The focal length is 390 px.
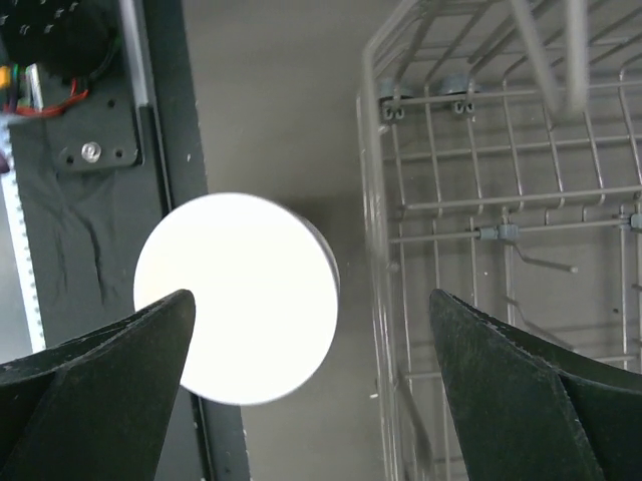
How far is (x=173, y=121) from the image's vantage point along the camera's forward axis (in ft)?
1.106

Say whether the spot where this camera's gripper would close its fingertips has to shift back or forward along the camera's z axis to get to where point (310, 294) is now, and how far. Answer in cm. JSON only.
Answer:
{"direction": "forward", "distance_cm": 5.8}

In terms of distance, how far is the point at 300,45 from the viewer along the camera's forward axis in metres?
0.317

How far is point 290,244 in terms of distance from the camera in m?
0.206

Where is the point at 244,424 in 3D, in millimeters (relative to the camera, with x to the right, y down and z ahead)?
(-67, 159, 343)

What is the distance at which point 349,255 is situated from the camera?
331mm

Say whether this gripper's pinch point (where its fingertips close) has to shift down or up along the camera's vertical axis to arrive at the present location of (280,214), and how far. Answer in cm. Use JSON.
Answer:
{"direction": "up", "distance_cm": 3.5}

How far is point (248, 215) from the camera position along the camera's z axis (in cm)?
20.6

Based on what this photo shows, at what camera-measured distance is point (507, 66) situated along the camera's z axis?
1.049 ft

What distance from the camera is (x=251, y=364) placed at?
214mm

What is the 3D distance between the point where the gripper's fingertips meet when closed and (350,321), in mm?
195

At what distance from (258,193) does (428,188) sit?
142mm

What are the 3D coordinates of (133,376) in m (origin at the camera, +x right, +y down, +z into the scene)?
(-0.047, 0.034, 0.099)

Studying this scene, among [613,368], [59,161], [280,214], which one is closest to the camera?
[613,368]

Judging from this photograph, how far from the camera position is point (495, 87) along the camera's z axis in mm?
321

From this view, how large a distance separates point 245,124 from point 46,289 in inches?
8.48

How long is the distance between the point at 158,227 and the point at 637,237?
0.376 m

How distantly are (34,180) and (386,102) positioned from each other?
289mm

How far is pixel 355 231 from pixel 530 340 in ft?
0.777

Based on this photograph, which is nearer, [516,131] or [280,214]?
[280,214]

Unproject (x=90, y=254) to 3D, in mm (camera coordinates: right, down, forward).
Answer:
(-191, 8, 324)

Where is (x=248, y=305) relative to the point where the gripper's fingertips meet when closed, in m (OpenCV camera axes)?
(-0.035, 0.013, 0.062)

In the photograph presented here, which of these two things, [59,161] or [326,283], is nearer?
[326,283]

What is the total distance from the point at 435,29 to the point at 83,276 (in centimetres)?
35.4

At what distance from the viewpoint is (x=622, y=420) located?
56 millimetres

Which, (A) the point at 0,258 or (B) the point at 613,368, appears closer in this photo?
(B) the point at 613,368

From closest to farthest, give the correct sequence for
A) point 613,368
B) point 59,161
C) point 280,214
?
point 613,368 → point 280,214 → point 59,161
